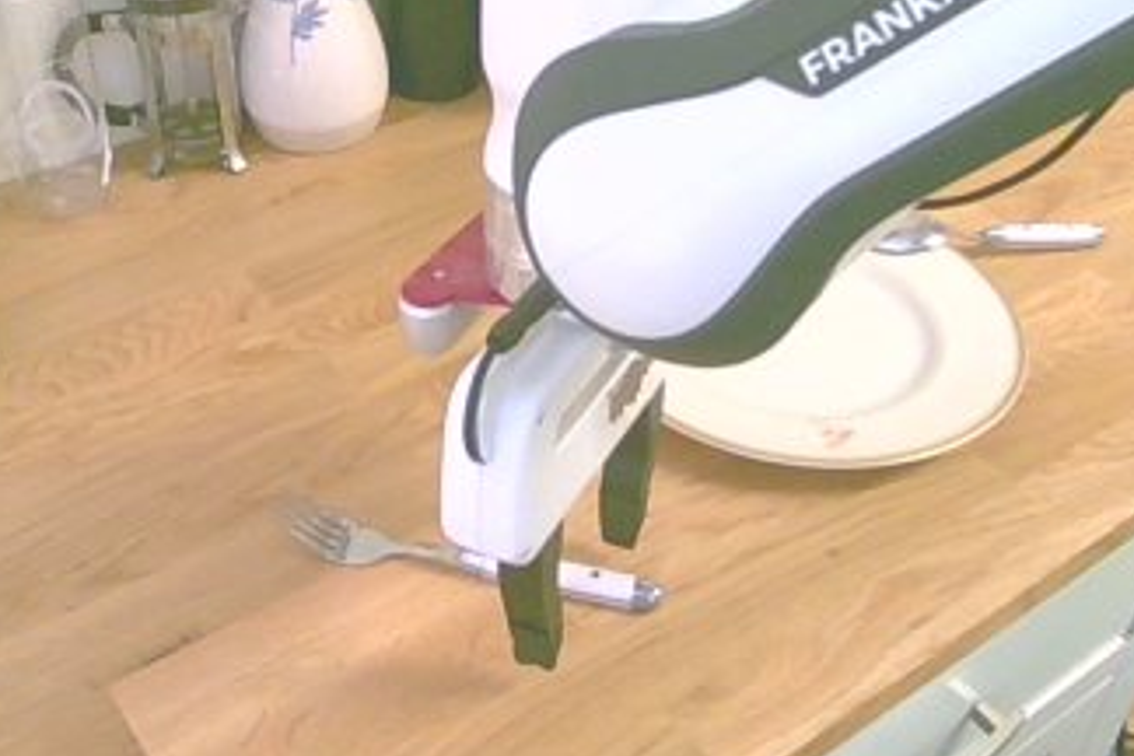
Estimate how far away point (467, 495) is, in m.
0.499
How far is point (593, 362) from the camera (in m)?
0.521
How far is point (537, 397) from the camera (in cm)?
48.2
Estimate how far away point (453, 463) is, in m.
0.498
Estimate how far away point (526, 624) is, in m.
0.590
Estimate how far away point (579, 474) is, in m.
0.537
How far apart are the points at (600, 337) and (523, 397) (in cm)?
5.4
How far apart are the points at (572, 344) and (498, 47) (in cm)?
11.1
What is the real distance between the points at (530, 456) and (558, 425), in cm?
2.9
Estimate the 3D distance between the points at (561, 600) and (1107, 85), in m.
0.343
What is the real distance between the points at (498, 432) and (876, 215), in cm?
18.4
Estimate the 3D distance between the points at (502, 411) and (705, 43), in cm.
17.8
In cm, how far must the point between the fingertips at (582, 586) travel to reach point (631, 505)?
4.5
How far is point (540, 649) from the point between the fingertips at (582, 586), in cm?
4.9
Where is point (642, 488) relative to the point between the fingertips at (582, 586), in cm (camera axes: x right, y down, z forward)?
2.9, -4.4, 0.8
